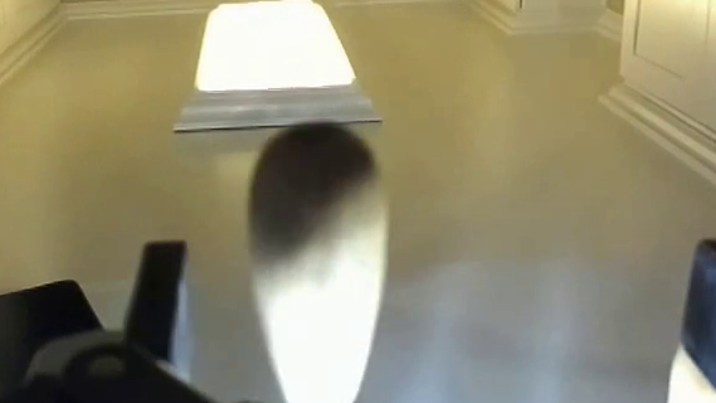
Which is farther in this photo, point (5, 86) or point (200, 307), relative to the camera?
point (5, 86)

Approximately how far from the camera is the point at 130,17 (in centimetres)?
407.8

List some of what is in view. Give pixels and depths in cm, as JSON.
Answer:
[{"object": "lit ceiling panel", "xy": [274, 52], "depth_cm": 295.7}]

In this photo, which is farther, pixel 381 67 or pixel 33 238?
pixel 381 67

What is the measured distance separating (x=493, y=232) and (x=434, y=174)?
33.5 cm

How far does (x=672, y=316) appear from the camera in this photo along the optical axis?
1.437 m

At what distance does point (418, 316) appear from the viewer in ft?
4.734

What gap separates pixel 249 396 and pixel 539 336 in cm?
43.7

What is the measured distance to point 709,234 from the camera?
1.720 m

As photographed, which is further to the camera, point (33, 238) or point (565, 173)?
point (565, 173)

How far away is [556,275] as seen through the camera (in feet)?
5.153

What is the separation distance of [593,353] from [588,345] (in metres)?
0.024

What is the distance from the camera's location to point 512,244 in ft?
5.557

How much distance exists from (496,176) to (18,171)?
109.9 centimetres

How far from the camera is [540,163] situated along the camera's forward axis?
2107 millimetres

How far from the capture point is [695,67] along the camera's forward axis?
2.099 meters

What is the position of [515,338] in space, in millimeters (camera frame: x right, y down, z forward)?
(227, 200, 1382)

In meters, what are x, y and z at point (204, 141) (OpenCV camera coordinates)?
(-0.392, -0.152, 2.317)
